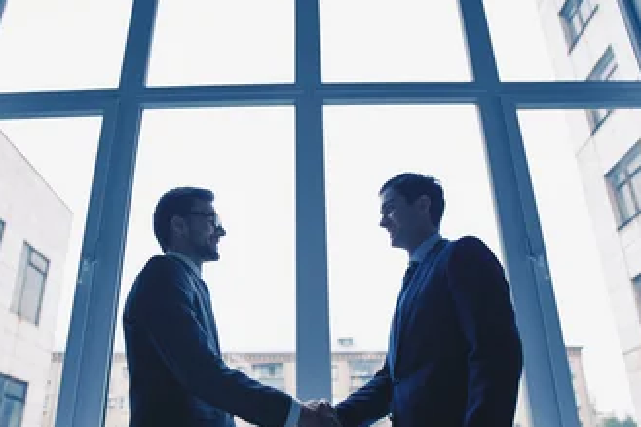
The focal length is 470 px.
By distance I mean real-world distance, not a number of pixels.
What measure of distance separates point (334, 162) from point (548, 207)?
97 centimetres

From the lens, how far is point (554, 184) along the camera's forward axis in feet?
7.18

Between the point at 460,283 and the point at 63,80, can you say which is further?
the point at 63,80

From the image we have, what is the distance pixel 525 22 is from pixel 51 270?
8.82 ft

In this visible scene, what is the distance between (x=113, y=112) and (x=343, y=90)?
112 centimetres

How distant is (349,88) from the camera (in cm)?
237

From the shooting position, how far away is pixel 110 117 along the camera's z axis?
2263 millimetres

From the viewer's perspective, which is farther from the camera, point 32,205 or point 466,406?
point 32,205

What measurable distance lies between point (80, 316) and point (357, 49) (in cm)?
187

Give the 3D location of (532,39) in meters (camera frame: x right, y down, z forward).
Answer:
(1.11, -0.89, 2.62)

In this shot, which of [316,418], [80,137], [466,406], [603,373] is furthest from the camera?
[80,137]

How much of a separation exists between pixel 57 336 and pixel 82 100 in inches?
45.3

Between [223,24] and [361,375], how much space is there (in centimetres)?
202

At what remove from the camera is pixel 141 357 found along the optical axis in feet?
3.92

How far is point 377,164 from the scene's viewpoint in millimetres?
2222

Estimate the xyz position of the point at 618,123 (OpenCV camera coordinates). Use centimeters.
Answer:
(148, -43, 246)

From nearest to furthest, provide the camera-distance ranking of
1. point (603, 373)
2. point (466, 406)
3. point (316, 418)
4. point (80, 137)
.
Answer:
point (466, 406)
point (316, 418)
point (603, 373)
point (80, 137)

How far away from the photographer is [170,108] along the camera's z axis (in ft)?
7.69

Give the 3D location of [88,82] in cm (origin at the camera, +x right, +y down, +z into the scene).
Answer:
(-117, -64, 238)

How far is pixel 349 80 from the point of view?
242cm

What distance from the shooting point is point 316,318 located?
6.11 ft

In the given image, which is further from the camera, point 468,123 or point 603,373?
point 468,123

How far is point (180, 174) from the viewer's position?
7.10 ft
